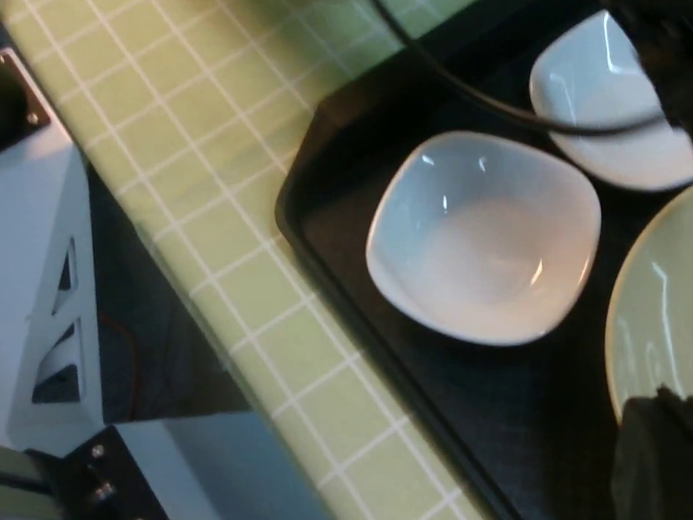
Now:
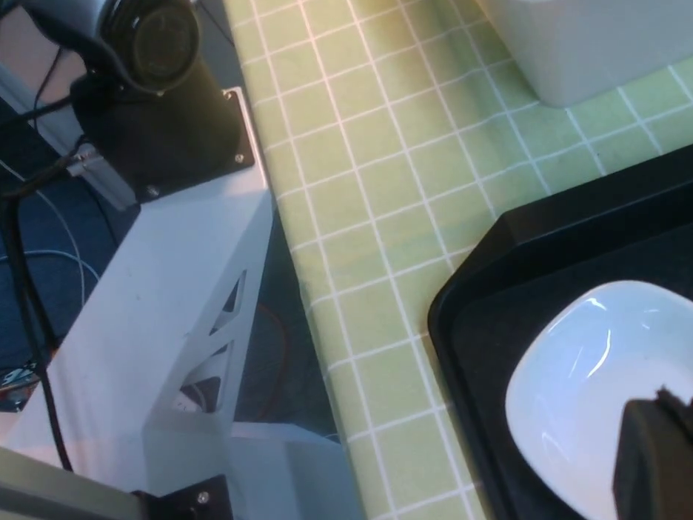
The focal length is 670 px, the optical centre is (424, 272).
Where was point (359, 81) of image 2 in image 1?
[139, 13]
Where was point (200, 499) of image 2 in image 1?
[95, 453]
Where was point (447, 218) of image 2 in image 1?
[268, 126]
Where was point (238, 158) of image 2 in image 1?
[32, 119]
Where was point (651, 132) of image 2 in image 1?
[432, 6]
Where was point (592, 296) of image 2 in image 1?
[419, 154]
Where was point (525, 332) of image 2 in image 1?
[369, 208]
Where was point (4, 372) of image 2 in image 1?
out of view
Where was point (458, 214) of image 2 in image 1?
[277, 120]
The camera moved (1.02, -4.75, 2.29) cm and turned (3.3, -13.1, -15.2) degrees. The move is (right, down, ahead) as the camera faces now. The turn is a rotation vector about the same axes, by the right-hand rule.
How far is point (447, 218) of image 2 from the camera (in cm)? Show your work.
Same point in image 1: (268, 126)
Lens distortion: small
Corrected for the turn = (268, 126) rotated by (-3.3, 13.1, 15.2) degrees = (460, 154)
Parallax in y = 154 - 218 = -64 px
Pixels from centre = 154 - 272 = -118 px
Depth = (focal length · move down - pixels from centre · move ahead) / parallax = (670 · (-4.75) - (-118) · 2.29) / (-64) = (-3182.5 - (-270.22)) / (-64) = -2912.28 / (-64) = 45.5 cm
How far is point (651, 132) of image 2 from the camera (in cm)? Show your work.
Same point in image 1: (432, 6)
Lens distortion: small
Corrected for the turn = (432, 6) rotated by (-3.3, 13.1, 15.2) degrees = (652, 72)
Parallax in y = 72 - 132 = -60 px
Pixels from centre = 72 - 272 = -200 px
Depth = (focal length · move down - pixels from centre · move ahead) / parallax = (670 · (-4.75) - (-200) · 2.29) / (-60) = (-3182.5 - (-458)) / (-60) = -2724.5 / (-60) = 45.4 cm
